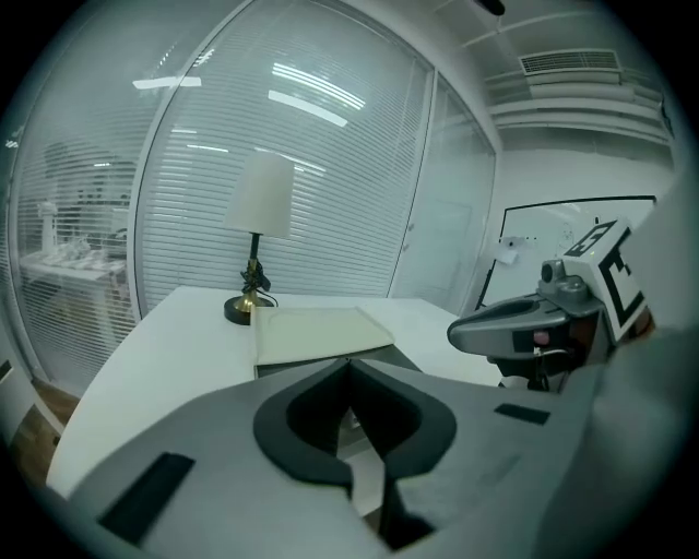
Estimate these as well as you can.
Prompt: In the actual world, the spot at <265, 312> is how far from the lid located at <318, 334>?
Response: 0.108 m

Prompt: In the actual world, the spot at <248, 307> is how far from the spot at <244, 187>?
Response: 0.277 m

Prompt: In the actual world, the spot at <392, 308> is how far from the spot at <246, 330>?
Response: 0.586 m

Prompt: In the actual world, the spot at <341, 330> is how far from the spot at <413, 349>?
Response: 0.245 m

